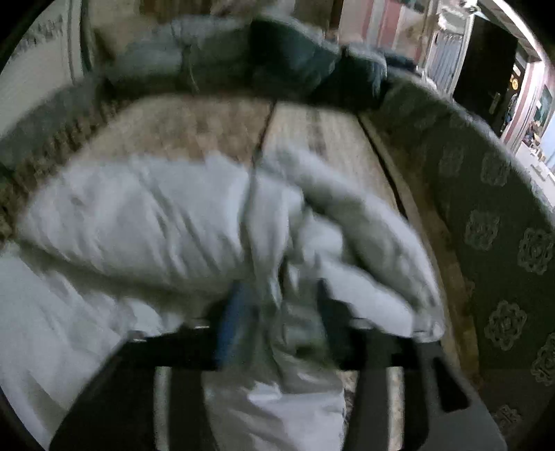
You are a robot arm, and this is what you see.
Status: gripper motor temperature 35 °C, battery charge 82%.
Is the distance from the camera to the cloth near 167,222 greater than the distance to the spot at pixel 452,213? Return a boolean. False
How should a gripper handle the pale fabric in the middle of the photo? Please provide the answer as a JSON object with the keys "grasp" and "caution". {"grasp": "Pinch a raised fold or an edge of the fabric gently between the fingers.", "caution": "Lift slowly so that the fabric does not snag or pull the surrounding material."}
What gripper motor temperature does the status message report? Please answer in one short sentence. The reported gripper motor temperature is 35 °C.
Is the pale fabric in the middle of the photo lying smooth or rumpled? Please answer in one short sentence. The pale fabric is rumpled, with visible folds and creases.
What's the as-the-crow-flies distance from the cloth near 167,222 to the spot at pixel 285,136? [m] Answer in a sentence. I get 0.424 m.
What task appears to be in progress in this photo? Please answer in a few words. Handling or tidying fabric
